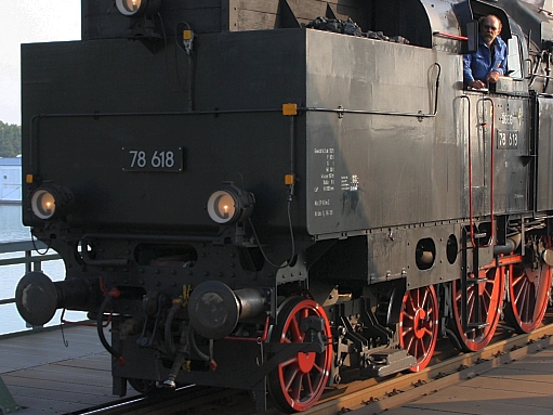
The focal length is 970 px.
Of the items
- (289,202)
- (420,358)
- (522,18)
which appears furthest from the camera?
(522,18)

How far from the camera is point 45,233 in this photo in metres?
7.22

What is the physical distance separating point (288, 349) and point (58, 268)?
5257 mm

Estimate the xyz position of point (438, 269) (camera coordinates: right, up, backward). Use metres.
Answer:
(1.34, -0.51, -8.05)

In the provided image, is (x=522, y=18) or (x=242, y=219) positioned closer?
(x=242, y=219)

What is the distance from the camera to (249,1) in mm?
6860

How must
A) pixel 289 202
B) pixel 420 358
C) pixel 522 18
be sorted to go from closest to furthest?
pixel 289 202 → pixel 420 358 → pixel 522 18

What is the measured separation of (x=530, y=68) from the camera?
963 centimetres

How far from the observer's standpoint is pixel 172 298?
6.75 meters

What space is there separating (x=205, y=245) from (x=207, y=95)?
102 centimetres

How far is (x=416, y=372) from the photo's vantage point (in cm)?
833

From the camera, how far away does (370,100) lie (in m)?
6.91

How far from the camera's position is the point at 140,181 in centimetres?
692

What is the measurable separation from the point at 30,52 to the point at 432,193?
10.8 feet

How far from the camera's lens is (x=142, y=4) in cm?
668

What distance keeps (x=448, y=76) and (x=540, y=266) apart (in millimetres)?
3178

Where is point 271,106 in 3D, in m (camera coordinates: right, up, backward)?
(-0.04, 0.66, -6.36)

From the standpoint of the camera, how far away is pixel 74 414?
6.95 metres

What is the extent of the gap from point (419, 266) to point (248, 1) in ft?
8.42

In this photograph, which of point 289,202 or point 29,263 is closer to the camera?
point 289,202

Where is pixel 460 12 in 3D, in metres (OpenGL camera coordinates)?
(1.65, 1.75, -8.64)

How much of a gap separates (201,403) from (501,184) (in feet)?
11.5
